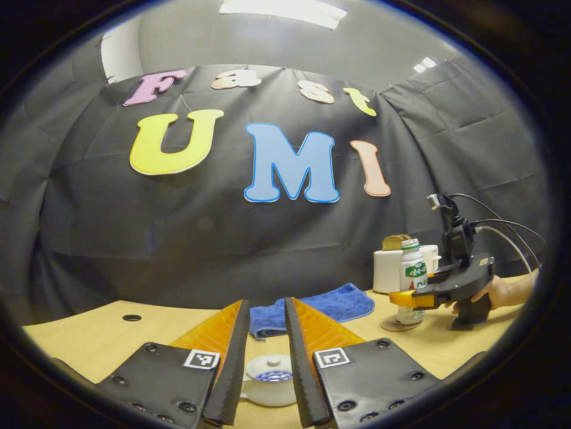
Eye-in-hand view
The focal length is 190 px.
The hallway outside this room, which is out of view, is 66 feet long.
Work out how far the blue towel at <318, 303> is from the camera's viewpoint. [m]
Answer: Approximately 0.488 m
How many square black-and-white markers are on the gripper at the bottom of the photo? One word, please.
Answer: Two
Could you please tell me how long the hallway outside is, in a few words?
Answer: 66 feet long
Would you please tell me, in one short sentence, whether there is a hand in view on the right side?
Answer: Yes, part of a hand is visible on the right.
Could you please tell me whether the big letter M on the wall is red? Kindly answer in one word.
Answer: No
